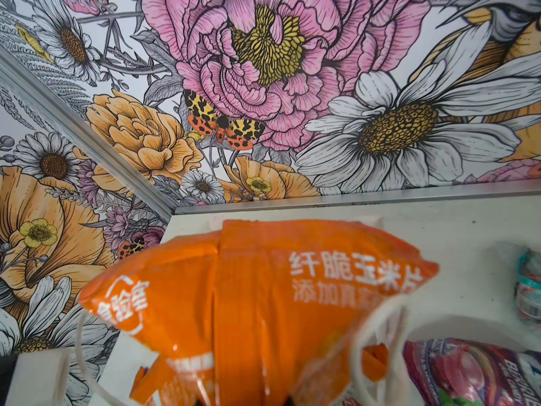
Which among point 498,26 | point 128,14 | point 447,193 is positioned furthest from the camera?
point 447,193

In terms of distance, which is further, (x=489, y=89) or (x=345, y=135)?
(x=345, y=135)

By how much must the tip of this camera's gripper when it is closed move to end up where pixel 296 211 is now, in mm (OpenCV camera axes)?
(68, -35, 437)

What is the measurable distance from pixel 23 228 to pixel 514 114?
83.2 centimetres

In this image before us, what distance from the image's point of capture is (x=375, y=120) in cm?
38.1

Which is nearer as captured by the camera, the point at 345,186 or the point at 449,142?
the point at 449,142

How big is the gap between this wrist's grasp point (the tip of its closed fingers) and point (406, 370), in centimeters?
31.4

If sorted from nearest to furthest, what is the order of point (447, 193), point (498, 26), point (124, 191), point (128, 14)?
point (498, 26)
point (128, 14)
point (447, 193)
point (124, 191)

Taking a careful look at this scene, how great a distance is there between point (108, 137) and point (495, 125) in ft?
2.394

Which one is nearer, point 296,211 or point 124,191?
point 296,211

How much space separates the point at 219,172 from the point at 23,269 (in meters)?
0.447

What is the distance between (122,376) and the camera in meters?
0.444

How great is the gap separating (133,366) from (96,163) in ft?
1.533

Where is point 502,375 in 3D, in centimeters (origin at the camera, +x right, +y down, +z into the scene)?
(22.7, 16.0, 24.7)

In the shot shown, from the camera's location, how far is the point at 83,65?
1.269 ft

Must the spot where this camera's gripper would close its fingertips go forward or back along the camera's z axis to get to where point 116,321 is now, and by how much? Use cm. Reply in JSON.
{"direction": "back", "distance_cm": 2.6}

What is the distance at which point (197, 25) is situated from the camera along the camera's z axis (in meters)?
0.315

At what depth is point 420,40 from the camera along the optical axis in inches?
11.68

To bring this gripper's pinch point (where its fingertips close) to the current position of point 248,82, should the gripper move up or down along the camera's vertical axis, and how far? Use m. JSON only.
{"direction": "up", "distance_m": 0.232}

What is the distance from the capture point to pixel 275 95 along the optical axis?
14.71 inches

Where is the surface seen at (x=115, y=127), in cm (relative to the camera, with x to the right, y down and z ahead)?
(-36.0, -16.4, 49.5)

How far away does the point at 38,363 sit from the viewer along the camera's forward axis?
10.7 centimetres

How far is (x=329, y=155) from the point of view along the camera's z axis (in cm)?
45.1

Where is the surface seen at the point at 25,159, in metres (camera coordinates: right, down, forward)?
(-0.507, -0.086, 0.415)

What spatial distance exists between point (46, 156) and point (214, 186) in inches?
14.86

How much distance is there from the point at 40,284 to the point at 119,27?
0.492 meters

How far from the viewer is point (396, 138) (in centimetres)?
40.0
